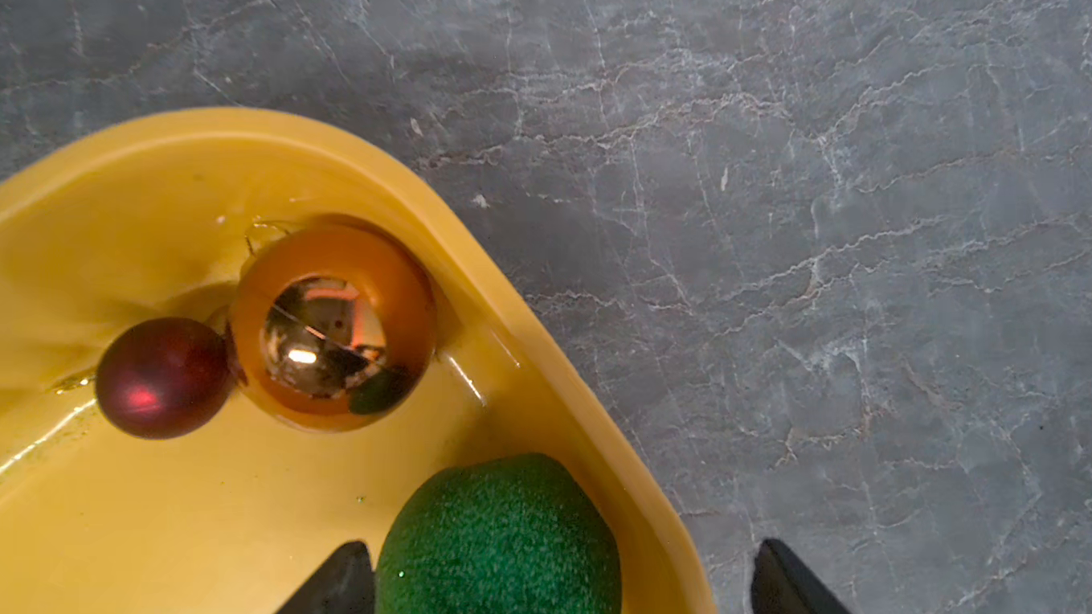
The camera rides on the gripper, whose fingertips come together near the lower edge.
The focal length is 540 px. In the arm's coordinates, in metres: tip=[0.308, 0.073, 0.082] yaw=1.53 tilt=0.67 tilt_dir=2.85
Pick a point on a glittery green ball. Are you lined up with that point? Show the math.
Glittery green ball: pixel (501, 562)
Spot straight below the gripper: (552, 553)
Offset right in the picture ≈ -0.010 m
Offset up in the picture ≈ -0.001 m
Picture right, in the arm's axes = (cos(yaw), sin(yaw)) = (cos(1.53), sin(1.53)) = (0.041, 0.999)
Picture up, in the arm's axes = (-sin(yaw), cos(yaw)) = (-0.999, 0.041)
Move = offset right * picture right + offset up * picture up = -0.010 * (0.041, 0.999) + (-0.001) * (-0.999, 0.041) = (0.001, -0.010) m
New position = tip + move = (0.308, 0.073) + (0.001, -0.010) = (0.309, 0.063) m
Distance to move = sqrt(0.001^2 + (-0.010)^2) = 0.010 m
Lined up (within 0.02 m)? 0.010 < 0.02, so yes
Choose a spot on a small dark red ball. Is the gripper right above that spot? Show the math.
Small dark red ball: pixel (163, 374)
Spot straight below the gripper: (552, 553)
Offset right in the picture ≈ -0.089 m
Offset up in the picture ≈ 0.033 m
Picture right, in the arm's axes = (cos(yaw), sin(yaw)) = (cos(1.53), sin(1.53)) = (0.041, 0.999)
Picture up, in the arm's axes = (-sin(yaw), cos(yaw)) = (-0.999, 0.041)
Move = offset right * picture right + offset up * picture up = -0.089 * (0.041, 0.999) + 0.033 * (-0.999, 0.041) = (-0.037, -0.088) m
New position = tip + move = (0.308, 0.073) + (-0.037, -0.088) = (0.271, -0.015) m
Distance to move = sqrt((-0.037)^2 + (-0.088)^2) = 0.095 m
Lined up (within 0.02 m)? 0.095 >= 0.02, so no
